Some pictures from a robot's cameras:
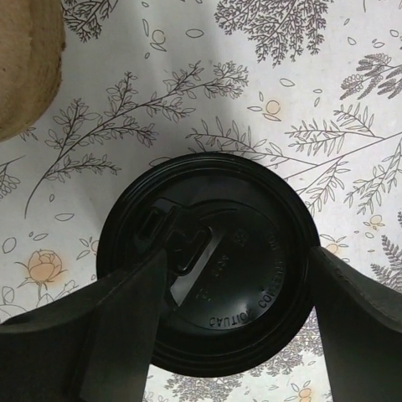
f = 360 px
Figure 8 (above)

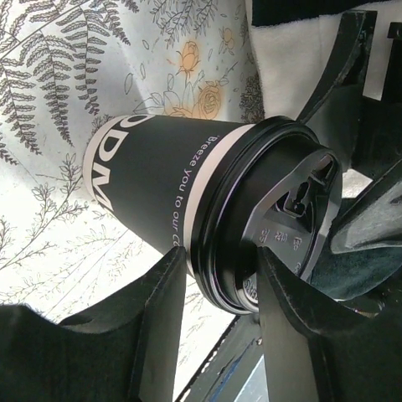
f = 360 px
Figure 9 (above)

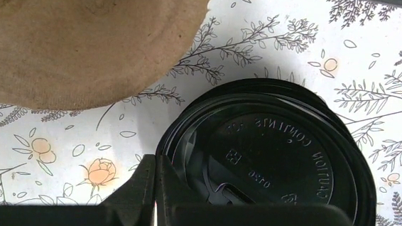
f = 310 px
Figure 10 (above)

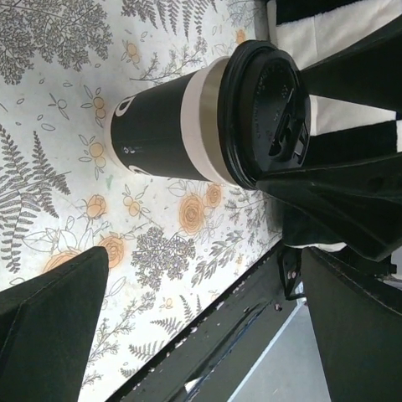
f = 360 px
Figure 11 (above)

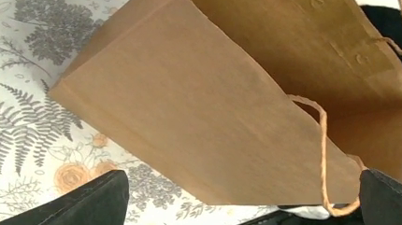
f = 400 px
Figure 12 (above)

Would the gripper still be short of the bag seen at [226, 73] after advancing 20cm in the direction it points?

No.

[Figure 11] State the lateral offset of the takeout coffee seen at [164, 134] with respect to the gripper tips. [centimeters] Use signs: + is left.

2.9

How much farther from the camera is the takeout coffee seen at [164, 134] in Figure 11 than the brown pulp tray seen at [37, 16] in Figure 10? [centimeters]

14.7

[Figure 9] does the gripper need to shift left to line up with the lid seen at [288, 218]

No.

